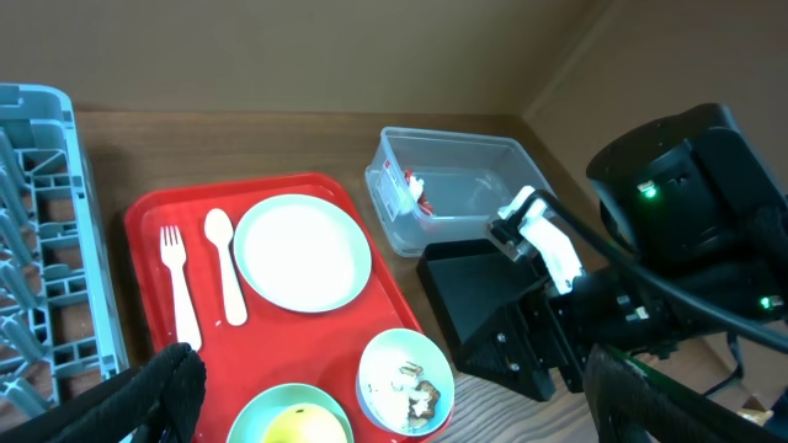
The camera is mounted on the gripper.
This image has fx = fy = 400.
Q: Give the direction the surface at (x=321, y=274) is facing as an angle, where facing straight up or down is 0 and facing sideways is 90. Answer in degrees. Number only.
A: 0
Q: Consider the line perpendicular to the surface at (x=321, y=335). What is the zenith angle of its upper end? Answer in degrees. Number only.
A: 1
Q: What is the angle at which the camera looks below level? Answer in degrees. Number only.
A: 46
